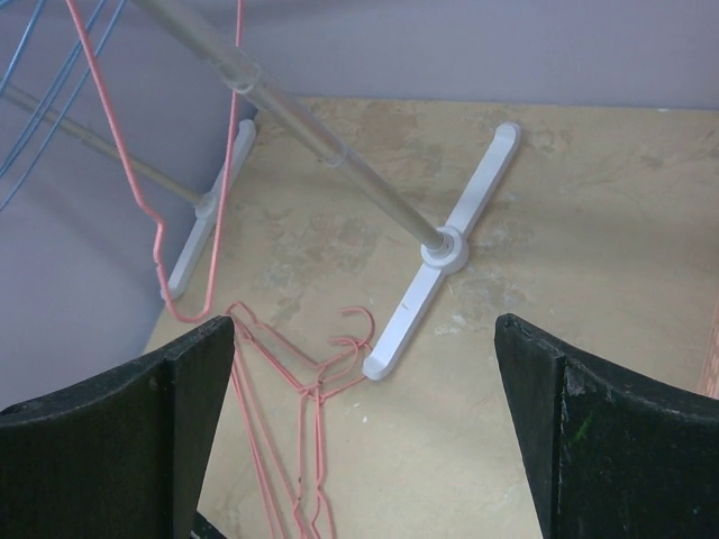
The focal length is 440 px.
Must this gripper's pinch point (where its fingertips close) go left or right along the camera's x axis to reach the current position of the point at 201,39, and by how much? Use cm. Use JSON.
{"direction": "left", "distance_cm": 9.5}

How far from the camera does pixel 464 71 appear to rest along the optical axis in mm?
595

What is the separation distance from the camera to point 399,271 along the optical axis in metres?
0.609

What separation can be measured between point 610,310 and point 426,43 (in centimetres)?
40.3

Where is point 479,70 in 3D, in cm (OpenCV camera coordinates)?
(14.9, -27.3, 58.2)

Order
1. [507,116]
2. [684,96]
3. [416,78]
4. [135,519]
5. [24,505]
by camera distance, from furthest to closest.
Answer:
[416,78]
[507,116]
[684,96]
[135,519]
[24,505]

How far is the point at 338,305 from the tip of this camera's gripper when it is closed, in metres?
0.492

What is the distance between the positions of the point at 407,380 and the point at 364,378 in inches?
2.39

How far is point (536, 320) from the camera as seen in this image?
501mm

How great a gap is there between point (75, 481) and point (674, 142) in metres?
0.603

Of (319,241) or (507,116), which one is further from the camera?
(319,241)

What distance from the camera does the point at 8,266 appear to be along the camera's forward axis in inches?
26.04

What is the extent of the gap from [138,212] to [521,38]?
2.228 feet

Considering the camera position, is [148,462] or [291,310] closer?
[148,462]

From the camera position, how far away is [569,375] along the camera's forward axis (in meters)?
0.096

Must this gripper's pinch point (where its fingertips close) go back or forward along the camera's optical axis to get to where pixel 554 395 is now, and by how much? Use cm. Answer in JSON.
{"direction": "back", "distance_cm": 4.7}

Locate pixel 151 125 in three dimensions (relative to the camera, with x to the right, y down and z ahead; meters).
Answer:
(-0.381, -0.265, 0.773)

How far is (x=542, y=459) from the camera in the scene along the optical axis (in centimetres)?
11.1

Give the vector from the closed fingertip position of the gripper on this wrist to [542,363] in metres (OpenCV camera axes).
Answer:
(0.045, 0.006, -0.040)

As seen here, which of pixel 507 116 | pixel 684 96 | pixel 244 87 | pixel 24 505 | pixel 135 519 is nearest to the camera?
pixel 24 505

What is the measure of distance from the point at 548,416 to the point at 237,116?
937mm

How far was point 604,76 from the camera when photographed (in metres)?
0.504

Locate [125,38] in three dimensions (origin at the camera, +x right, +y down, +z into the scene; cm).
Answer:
(-39.4, -38.6, 71.0)

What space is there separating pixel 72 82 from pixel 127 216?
0.732ft

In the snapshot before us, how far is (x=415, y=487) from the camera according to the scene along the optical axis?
506 mm

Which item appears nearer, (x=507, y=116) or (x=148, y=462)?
(x=148, y=462)

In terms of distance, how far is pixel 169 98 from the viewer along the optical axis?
2.582 ft
